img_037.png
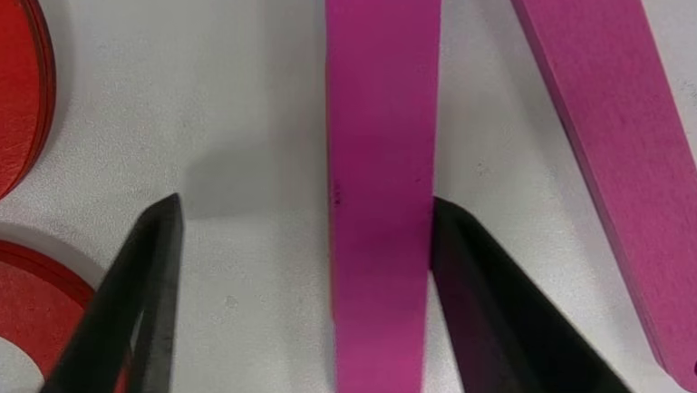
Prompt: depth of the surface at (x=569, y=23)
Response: 11.5cm

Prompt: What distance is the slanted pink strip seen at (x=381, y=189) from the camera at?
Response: 11.0cm

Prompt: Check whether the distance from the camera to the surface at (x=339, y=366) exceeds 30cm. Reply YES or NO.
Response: NO

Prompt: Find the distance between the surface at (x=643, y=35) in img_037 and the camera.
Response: 11.7cm

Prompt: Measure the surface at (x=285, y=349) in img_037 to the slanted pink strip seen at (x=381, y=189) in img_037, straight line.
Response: 5.3cm

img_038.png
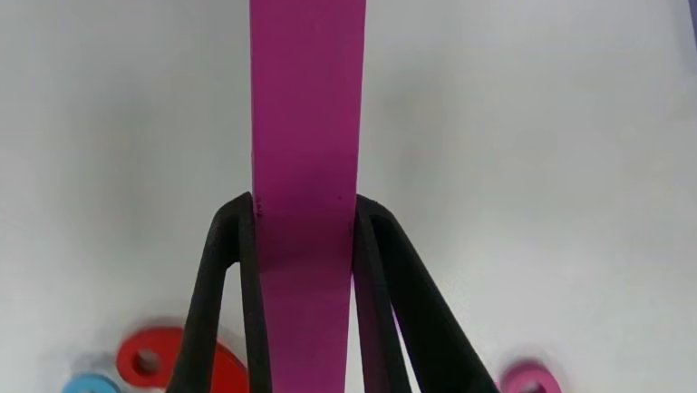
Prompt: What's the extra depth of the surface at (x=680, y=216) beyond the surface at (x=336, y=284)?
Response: 7.5cm

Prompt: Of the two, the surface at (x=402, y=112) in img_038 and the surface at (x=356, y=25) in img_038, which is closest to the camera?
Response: The surface at (x=356, y=25) in img_038

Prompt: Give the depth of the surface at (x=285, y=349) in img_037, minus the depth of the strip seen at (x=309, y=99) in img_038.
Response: 2.5cm

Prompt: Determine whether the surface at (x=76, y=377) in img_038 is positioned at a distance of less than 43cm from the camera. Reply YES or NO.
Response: YES

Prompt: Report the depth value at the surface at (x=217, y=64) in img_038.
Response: 18.7cm

